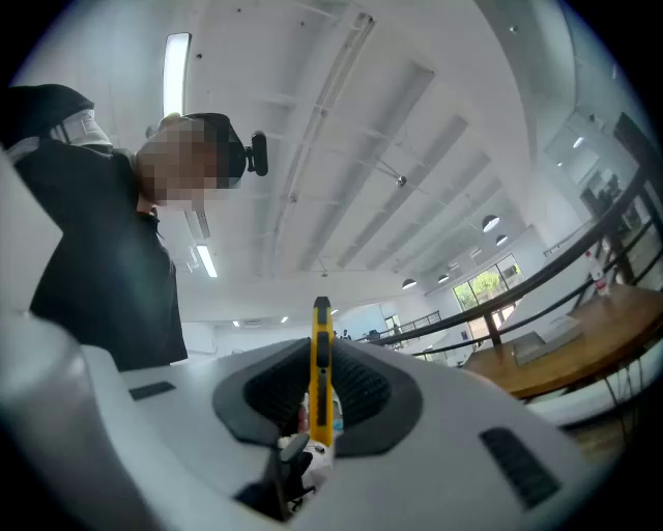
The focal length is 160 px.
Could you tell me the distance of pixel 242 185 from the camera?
2.39 m

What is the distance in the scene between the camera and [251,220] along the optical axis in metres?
3.03

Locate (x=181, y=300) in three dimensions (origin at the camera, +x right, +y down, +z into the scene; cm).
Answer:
(-415.1, 96.3, 361.0)

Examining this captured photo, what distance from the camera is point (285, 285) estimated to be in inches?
197.28

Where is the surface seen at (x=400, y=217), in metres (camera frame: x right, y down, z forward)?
(2.274, -1.490, 4.297)

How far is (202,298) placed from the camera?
3.89m

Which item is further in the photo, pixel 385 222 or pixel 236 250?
pixel 385 222

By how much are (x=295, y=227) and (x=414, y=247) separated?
4677 millimetres

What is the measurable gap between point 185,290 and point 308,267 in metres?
3.93

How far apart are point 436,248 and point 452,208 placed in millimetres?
2118

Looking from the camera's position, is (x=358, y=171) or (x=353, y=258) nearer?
(x=358, y=171)

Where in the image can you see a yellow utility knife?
(322, 363)

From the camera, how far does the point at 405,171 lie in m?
3.01

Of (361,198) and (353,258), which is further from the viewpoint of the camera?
(353,258)

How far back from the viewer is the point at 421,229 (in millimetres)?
4693

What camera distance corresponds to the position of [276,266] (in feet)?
15.31

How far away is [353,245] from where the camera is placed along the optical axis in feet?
17.22

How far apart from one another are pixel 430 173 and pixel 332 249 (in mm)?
3528
